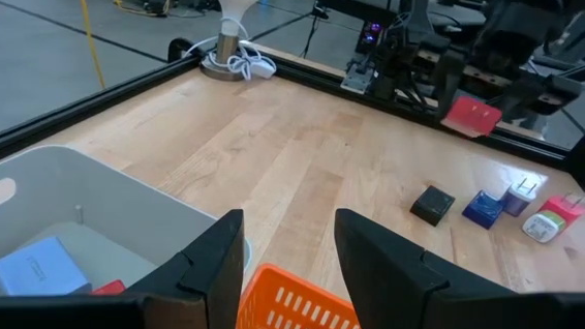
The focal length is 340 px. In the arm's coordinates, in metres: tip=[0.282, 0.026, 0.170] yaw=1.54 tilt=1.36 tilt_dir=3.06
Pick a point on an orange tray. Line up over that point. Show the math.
Orange tray: pixel (289, 312)
Going straight down, the gripper lands: below the picture
Gap right in the picture ~ 0.045 m
Gap up in the picture ~ 0.065 m
Picture right, in the arm's axes = (cos(yaw), sin(yaw)) = (cos(1.54), sin(1.54)) = (0.031, 1.000)
Picture up, in the arm's axes = (-sin(yaw), cos(yaw)) = (-1.000, 0.031)
Move = gap right * picture right + gap up * picture up = 0.045 * (0.031, 1.000) + 0.065 * (-1.000, 0.031) = (-0.064, 0.047) m
Target = tip + move = (0.282, 0.026) + (-0.064, 0.047) = (0.218, 0.073) m
Length of the move = sqrt((-0.064)**2 + 0.047**2) = 0.079 m
Lined up before moving (within 0.02 m)? 0.079 >= 0.02, so no
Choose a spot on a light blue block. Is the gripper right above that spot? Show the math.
Light blue block: pixel (37, 271)
Going straight down, the gripper lands: below the picture
Gap right in the picture ~ -0.137 m
Gap up in the picture ~ 0.075 m
Picture right, in the arm's axes = (cos(yaw), sin(yaw)) = (cos(1.54), sin(1.54)) = (0.031, 1.000)
Picture up, in the arm's axes = (-sin(yaw), cos(yaw)) = (-1.000, 0.031)
Move = gap right * picture right + gap up * picture up = -0.137 * (0.031, 1.000) + 0.075 * (-1.000, 0.031) = (-0.079, -0.135) m
Target = tip + move = (0.282, 0.026) + (-0.079, -0.135) = (0.203, -0.109) m
Length of the move = sqrt((-0.079)**2 + (-0.135)**2) = 0.156 m
Lined up (within 0.02 m)? 0.156 >= 0.02, so no
